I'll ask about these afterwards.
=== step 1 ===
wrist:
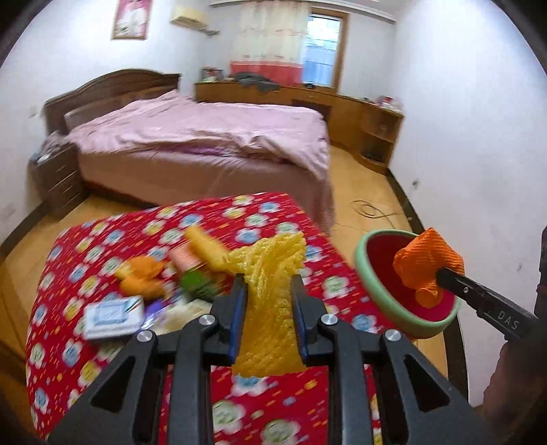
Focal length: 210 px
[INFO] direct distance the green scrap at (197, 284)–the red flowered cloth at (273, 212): 24 cm
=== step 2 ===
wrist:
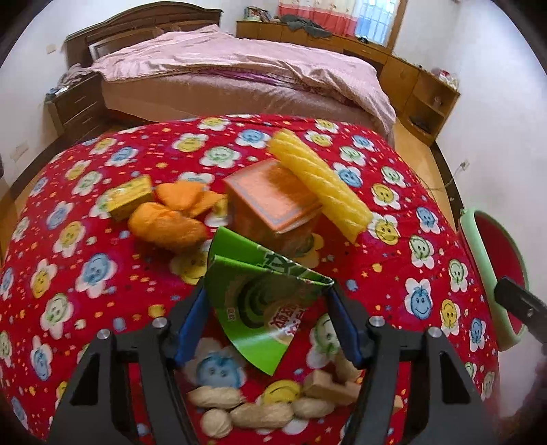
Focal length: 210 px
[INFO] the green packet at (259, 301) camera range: 10 cm
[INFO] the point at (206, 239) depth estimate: 15 cm
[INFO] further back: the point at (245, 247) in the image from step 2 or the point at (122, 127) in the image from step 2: The point at (122, 127) in the image from step 2
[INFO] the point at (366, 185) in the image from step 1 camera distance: 197 cm
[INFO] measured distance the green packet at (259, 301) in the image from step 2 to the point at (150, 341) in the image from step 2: 6 cm
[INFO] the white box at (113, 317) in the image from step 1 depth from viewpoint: 18 cm
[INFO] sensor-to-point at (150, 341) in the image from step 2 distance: 6 cm
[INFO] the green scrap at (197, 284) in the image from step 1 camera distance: 23 cm
